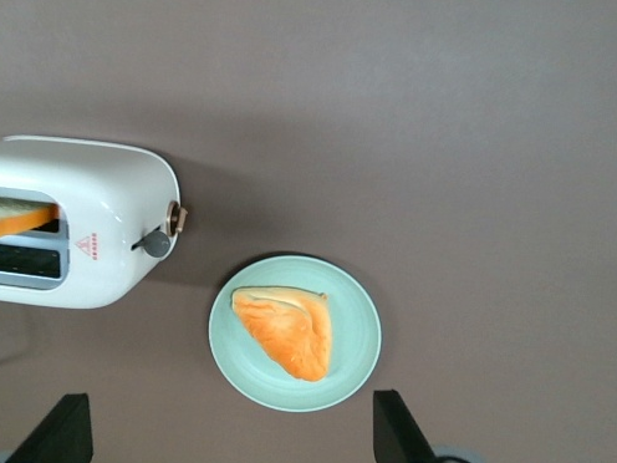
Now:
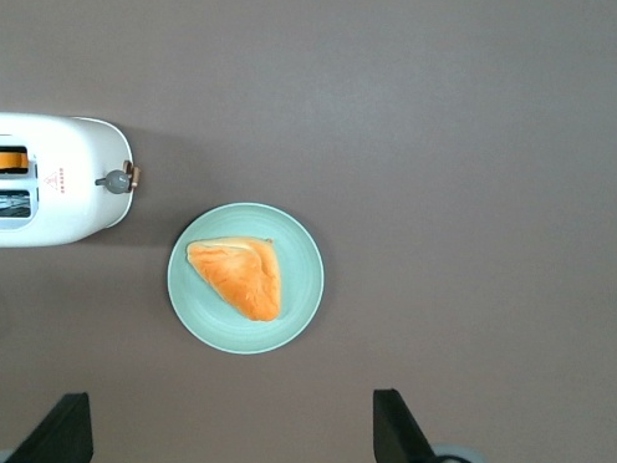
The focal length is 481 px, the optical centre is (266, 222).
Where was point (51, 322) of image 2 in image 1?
[88, 350]
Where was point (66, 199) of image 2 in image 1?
[99, 266]
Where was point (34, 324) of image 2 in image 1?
[71, 349]
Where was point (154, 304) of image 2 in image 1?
[194, 345]
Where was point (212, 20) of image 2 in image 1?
[280, 42]
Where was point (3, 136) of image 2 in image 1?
[32, 192]
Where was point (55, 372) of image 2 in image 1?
[90, 397]
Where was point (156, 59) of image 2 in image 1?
[213, 83]
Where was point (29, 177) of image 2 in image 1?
[59, 237]
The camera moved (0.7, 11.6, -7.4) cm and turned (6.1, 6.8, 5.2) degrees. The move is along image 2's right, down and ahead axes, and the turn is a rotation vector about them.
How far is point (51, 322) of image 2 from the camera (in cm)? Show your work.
Same point in image 1: (88, 350)
Lens distortion: small
Corrected for the turn = (88, 350) rotated by (-6.1, -6.8, -5.2) degrees = (28, 435)
Parallax in y = 435 - 322 = 113 px
Pixels from centre = 435 - 222 = 213 px
Depth = (focal length * move down - pixels from centre * move ahead) / parallax = (481 * 11.6 - 213 * (-7.4)) / 113 = (5579.6 - (-1576.2)) / 113 = 7155.8 / 113 = 63.3 cm
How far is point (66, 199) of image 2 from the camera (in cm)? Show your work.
Same point in image 1: (99, 266)
Lens distortion: small
Corrected for the turn = (99, 266) rotated by (-6.1, -6.8, -5.2) degrees = (36, 341)
Parallax in y = 341 - 199 = 142 px
Pixels from centre = 341 - 222 = 119 px
Depth = (focal length * move down - pixels from centre * move ahead) / parallax = (481 * 11.6 - 119 * (-7.4)) / 142 = (5579.6 - (-880.6)) / 142 = 6460.2 / 142 = 45.5 cm
